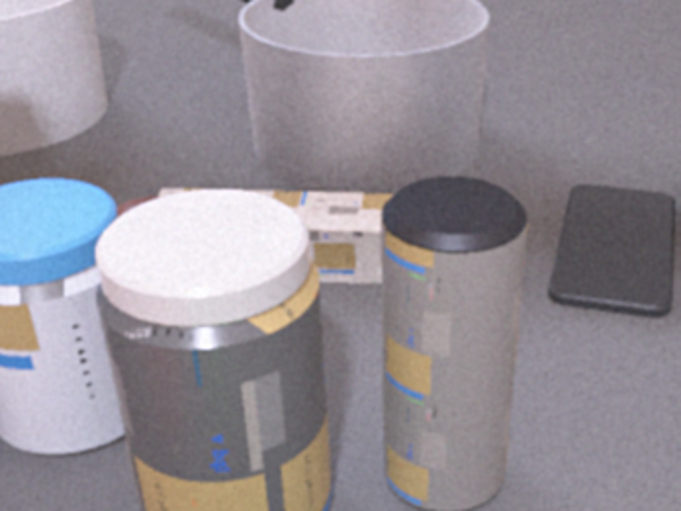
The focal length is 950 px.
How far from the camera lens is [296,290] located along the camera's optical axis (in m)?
0.33

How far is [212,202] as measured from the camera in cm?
35.4

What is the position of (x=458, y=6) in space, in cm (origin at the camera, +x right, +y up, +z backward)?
(8.7, 18.1, -70.3)

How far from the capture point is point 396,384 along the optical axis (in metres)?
0.36

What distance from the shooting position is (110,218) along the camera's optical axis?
40.3cm

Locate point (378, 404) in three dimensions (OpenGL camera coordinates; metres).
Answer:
(0.018, -0.072, -0.454)

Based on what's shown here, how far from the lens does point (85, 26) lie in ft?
2.38

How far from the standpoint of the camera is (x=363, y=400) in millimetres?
457

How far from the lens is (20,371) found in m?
0.40

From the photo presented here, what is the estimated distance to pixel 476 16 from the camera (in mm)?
682

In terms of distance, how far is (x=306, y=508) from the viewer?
368mm
